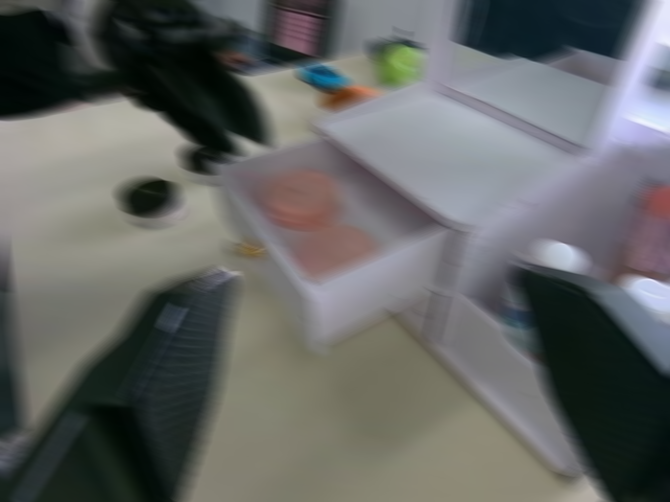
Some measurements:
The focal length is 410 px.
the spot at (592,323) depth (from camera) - 7 centimetres.
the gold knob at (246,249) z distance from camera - 26 centimetres.
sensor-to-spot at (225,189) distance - 28 centimetres.
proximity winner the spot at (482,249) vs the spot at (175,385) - The spot at (175,385).
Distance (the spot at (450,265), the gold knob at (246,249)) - 13 centimetres.
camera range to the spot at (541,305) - 9 centimetres.
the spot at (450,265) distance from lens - 25 centimetres.
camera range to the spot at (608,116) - 26 centimetres.
